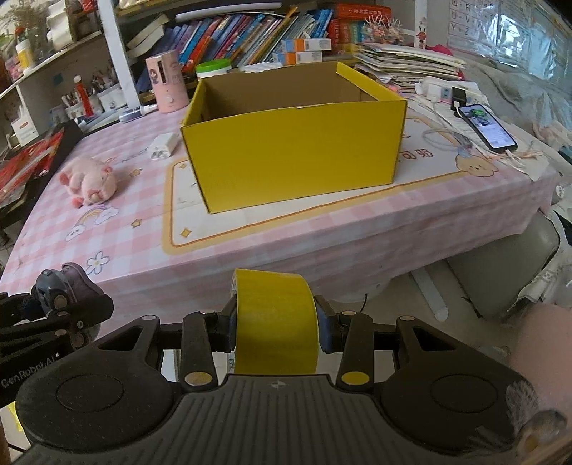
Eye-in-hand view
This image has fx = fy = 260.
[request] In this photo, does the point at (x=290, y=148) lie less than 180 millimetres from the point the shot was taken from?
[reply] nope
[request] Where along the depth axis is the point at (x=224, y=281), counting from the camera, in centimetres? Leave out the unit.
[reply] 31
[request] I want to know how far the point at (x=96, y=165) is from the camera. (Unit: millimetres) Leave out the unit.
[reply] 353
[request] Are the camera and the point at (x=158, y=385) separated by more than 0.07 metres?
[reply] nope
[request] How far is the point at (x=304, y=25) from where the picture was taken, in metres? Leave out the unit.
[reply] 0.66
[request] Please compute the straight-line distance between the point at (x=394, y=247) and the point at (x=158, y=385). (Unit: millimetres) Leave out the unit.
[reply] 363
